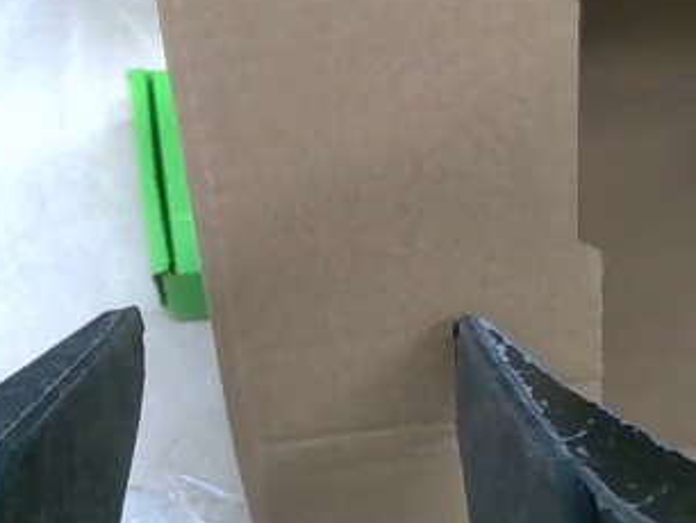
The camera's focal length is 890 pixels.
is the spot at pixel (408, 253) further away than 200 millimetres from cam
No
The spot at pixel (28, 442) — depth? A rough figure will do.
From where the picture was taken, the spot at pixel (28, 442) is about 96 millimetres away.
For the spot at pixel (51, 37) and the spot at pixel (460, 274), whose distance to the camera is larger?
Between the spot at pixel (51, 37) and the spot at pixel (460, 274), the object deeper in the scene is the spot at pixel (51, 37).
